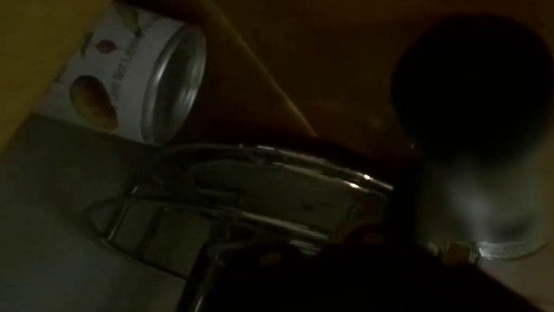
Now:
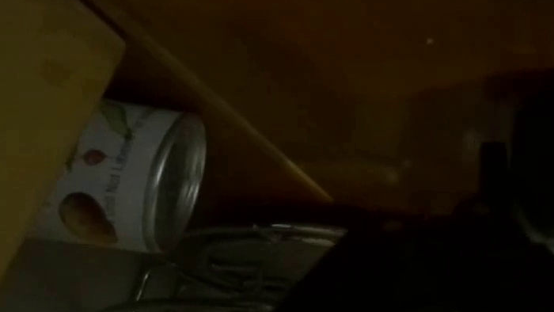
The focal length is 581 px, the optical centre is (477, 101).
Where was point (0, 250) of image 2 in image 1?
[18, 100]
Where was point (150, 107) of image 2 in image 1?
[160, 14]
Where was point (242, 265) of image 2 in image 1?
[225, 189]
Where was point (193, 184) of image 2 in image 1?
[191, 89]
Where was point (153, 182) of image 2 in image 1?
[155, 78]
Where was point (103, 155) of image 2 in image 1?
[114, 46]
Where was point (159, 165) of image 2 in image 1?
[162, 63]
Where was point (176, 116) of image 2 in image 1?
[181, 24]
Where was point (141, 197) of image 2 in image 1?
[142, 87]
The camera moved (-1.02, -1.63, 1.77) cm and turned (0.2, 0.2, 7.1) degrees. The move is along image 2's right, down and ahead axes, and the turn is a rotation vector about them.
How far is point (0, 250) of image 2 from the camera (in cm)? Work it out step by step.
Same point in image 1: (18, 100)
Lens distortion: small
Corrected for the turn = (18, 100) rotated by (-0.2, -0.2, -7.1) degrees = (18, 159)
Disparity in y = 159 − 250 = -91 px
Pixels from centre = 159 − 101 = 58 px
Depth = (focal length × move down − pixels from centre × move ahead) / disparity = (581 × (-1.63) − 58 × 1.77) / (-91) = (-947.03 − 102.66) / (-91) = -1049.69 / (-91) = 11.5 cm
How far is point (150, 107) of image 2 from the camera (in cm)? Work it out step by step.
Same point in image 1: (160, 14)
Lens distortion: small
Corrected for the turn = (160, 14) rotated by (-0.2, -0.2, -7.1) degrees = (149, 56)
Disparity in y = 56 − 107 = -51 px
Pixels from centre = 56 − 101 = -45 px
Depth = (focal length × move down − pixels from centre × move ahead) / disparity = (581 × (-1.63) − (-45) × 1.77) / (-51) = (-947.03 − (-79.65)) / (-51) = -867.38 / (-51) = 17.0 cm
